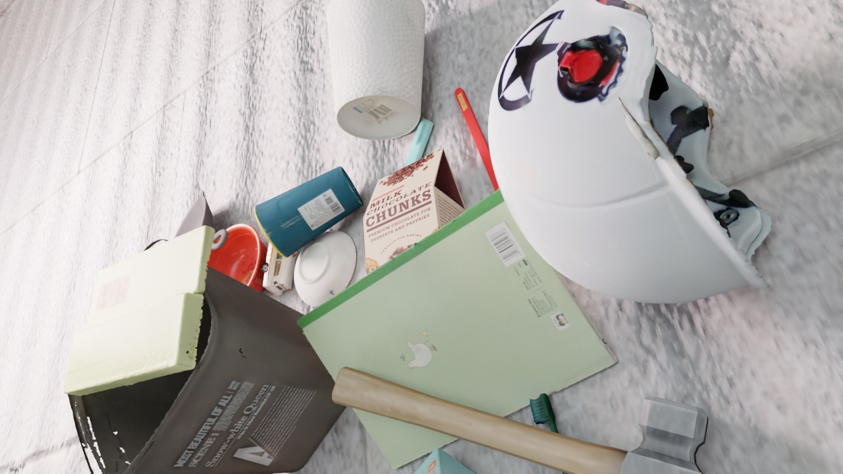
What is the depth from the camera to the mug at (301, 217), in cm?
77.4
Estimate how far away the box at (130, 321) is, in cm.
57.0
